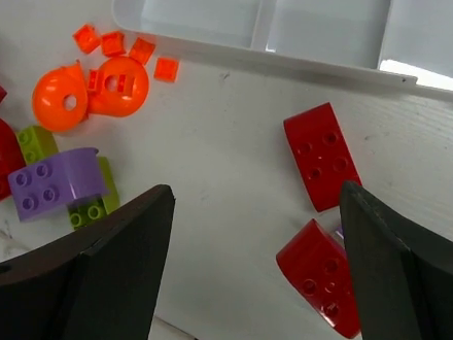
If one arm comes in from the left edge of the photo and another from the right, which arm is nearer to the lime green square plastic brick near (37,143), right or left?
Options: right | left
=> left
Sweeping sideways from the photo's centre, which direction gets you to the purple brick near (67,177) before you hit the edge, right or left?
Options: right | left
=> left
To move the purple brick near (67,177) away from the middle of the image, do I slide it right or left?
Options: left | right
=> left
